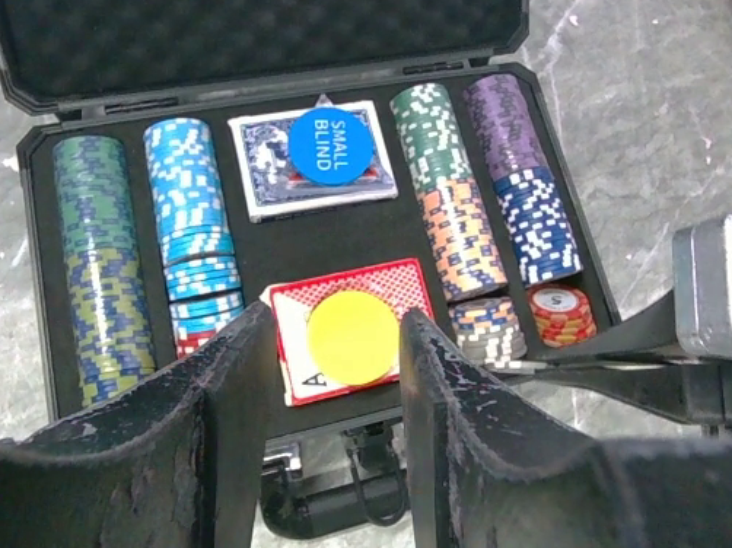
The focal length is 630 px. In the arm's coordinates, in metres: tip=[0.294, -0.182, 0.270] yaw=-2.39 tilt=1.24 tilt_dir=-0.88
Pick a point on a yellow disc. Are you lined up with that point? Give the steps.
Yellow disc: pixel (353, 325)
Where the gripper would land if lowered vertically: (278, 407)
Gap right in the picture ≈ 0.033 m
Gap up in the picture ≈ 0.037 m
Picture right, in the arm's axes = (cos(yaw), sin(yaw)) = (cos(-2.39), sin(-2.39)) = (-0.731, -0.683)
Picture up, in the arm's axes = (-sin(yaw), cos(yaw)) = (0.683, -0.731)
Move = gap right × picture right + gap up × picture up = 0.033 × (-0.731, -0.683) + 0.037 × (0.683, -0.731) = (0.001, -0.050) m
New position = tip + move = (0.294, -0.182) + (0.001, -0.050) = (0.295, -0.232) m
Length of the move = √(0.001² + (-0.050)²) = 0.050 m
Lined up (within 0.02 m)? 0.050 ≥ 0.02, so no
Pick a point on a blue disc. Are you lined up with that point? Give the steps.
Blue disc: pixel (331, 139)
Where the gripper would land if lowered vertically: (278, 407)
Gap right in the picture ≈ 0.018 m
Gap up in the picture ≈ 0.146 m
Picture right, in the arm's axes = (cos(yaw), sin(yaw)) = (cos(-2.39), sin(-2.39)) = (-0.731, -0.683)
Picture up, in the arm's axes = (-sin(yaw), cos(yaw)) = (0.683, -0.731)
Move = gap right × picture right + gap up × picture up = 0.018 × (-0.731, -0.683) + 0.146 × (0.683, -0.731) = (0.087, -0.119) m
New position = tip + move = (0.294, -0.182) + (0.087, -0.119) = (0.381, -0.301) m
Length of the move = √(0.087² + (-0.119)²) = 0.147 m
Lined up (within 0.02 m)? 0.147 ≥ 0.02, so no
